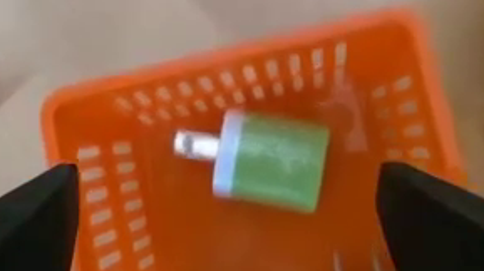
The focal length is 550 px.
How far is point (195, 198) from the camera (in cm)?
21.1
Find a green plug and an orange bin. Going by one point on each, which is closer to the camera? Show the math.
Green plug: at (273, 158), depth ≈ 17.4 cm
Orange bin: at (236, 216), depth ≈ 20.8 cm
Compare the depths: 17.4 < 20.8
Closer to the camera: green plug
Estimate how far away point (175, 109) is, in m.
0.197
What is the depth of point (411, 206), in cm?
9.4
